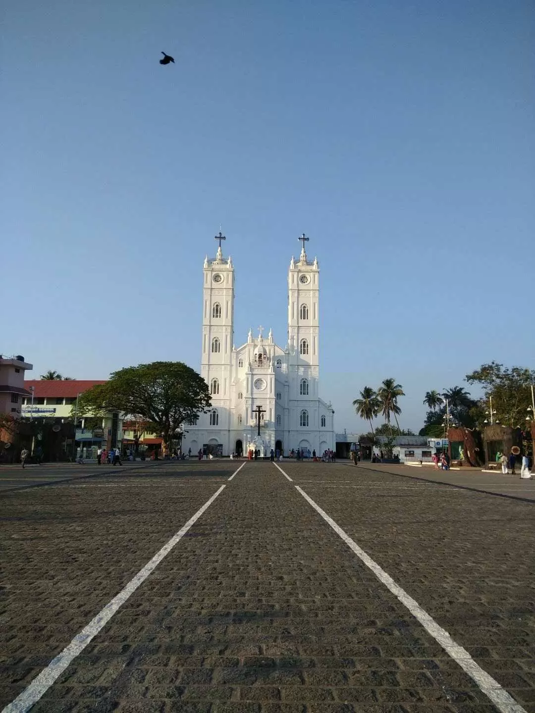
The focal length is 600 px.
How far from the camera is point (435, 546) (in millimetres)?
8375

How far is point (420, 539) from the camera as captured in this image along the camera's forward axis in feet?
29.6

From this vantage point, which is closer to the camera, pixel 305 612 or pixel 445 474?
pixel 305 612

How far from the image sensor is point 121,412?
214ft

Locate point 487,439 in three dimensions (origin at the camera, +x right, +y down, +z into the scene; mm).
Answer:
(14913, 5653, 40406)

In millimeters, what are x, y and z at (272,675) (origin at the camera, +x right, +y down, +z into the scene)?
(29, 1936, 3623)

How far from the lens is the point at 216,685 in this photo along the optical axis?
3486mm

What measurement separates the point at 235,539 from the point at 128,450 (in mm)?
53157

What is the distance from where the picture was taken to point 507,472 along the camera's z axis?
35500 mm

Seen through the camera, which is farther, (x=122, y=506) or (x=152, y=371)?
(x=152, y=371)

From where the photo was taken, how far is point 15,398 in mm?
53125

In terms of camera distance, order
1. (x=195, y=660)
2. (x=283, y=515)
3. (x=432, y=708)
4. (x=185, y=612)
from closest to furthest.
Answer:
(x=432, y=708) < (x=195, y=660) < (x=185, y=612) < (x=283, y=515)

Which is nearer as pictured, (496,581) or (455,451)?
(496,581)

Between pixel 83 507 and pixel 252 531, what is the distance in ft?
16.9

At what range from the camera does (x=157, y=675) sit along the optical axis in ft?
11.8

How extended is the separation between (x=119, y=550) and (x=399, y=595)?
13.1 ft

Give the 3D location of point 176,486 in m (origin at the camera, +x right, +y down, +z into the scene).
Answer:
(-3.13, 4.48, 20.55)

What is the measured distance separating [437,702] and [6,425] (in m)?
42.3

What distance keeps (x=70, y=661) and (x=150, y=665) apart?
1.73ft

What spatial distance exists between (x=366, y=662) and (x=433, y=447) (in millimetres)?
68608

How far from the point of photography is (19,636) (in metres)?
4.30

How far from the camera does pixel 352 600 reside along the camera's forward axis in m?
5.38

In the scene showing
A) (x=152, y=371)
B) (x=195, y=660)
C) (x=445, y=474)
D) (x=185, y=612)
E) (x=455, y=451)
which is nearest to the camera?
(x=195, y=660)
